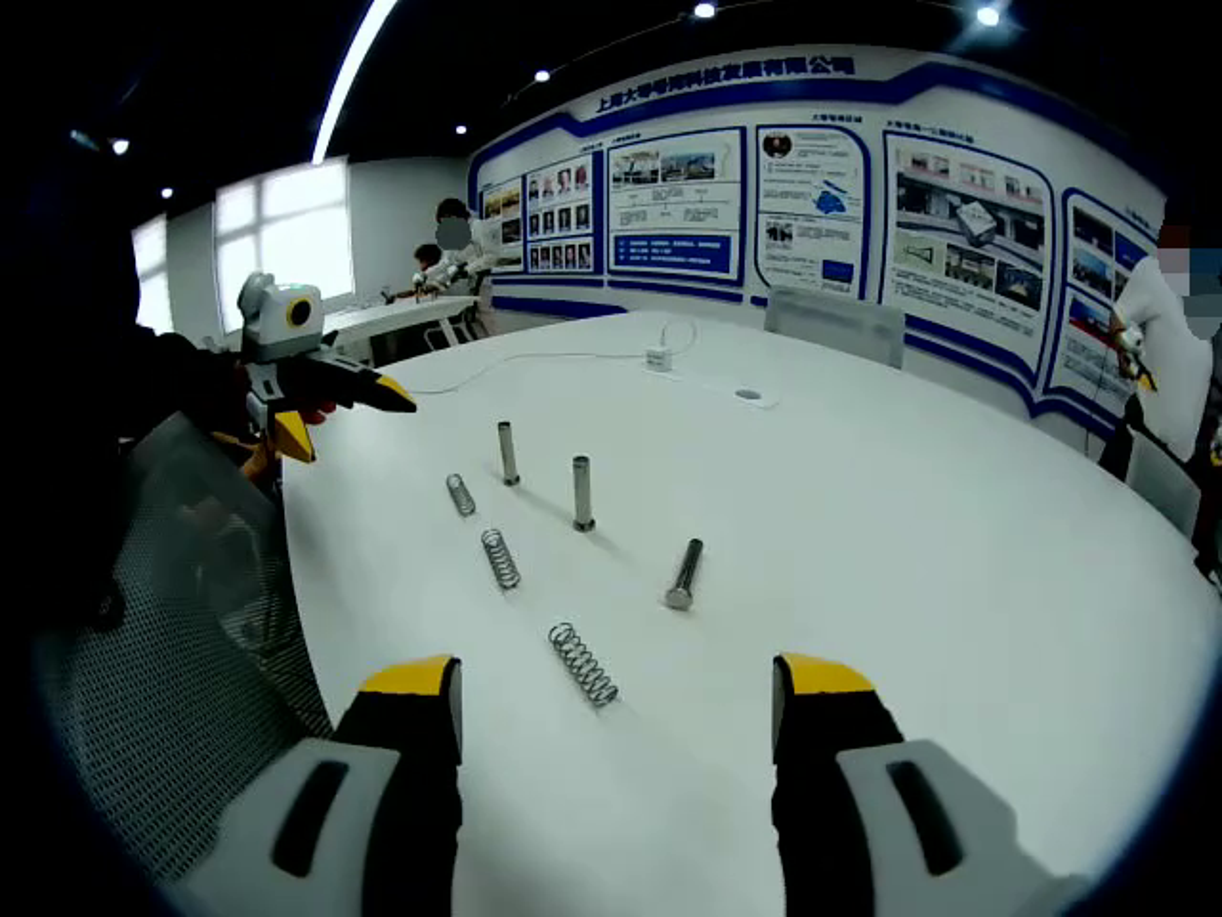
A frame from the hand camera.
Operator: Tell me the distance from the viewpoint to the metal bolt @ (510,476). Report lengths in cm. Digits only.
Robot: 35.9
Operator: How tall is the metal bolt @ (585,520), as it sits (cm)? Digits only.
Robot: 5.6
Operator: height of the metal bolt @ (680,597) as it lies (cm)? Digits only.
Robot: 1.7
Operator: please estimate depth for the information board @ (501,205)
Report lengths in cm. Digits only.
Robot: 336.8
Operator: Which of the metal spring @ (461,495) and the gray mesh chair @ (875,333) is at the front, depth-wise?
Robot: metal spring
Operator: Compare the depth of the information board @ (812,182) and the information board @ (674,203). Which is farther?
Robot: information board @ (674,203)
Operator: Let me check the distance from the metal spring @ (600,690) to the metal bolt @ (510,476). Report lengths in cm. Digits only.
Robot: 22.5
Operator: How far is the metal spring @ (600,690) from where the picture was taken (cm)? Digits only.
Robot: 18.0
